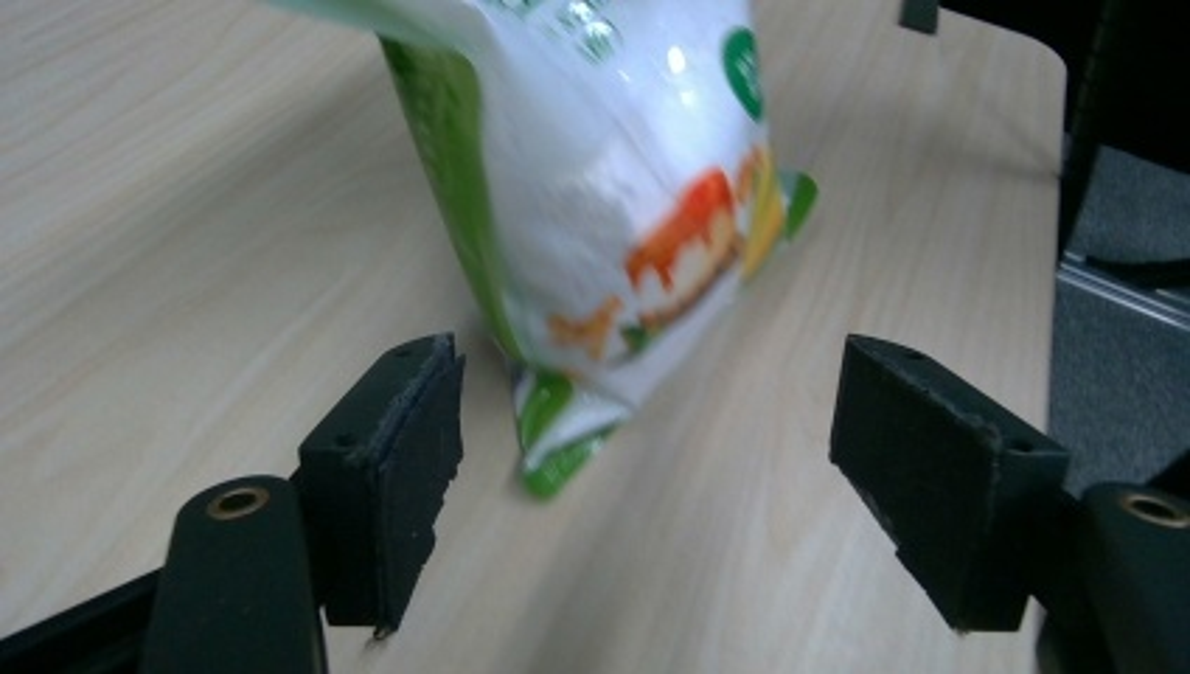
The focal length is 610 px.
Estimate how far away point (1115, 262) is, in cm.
111.8
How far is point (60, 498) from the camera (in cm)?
15.6
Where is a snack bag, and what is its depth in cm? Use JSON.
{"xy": [585, 102], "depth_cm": 13.4}
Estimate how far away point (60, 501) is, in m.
0.155
